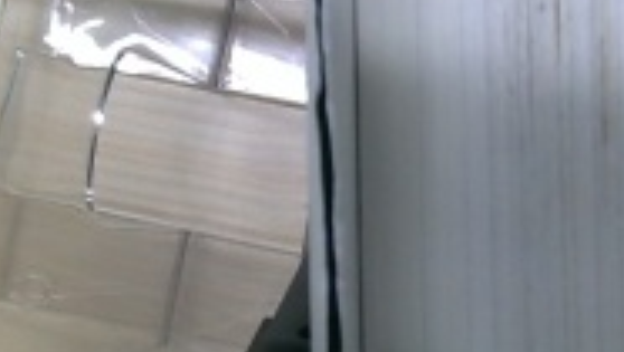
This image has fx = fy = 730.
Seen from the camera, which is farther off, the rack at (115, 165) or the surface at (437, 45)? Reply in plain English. Out of the rack at (115, 165) and the surface at (437, 45), the one further from the camera is the rack at (115, 165).
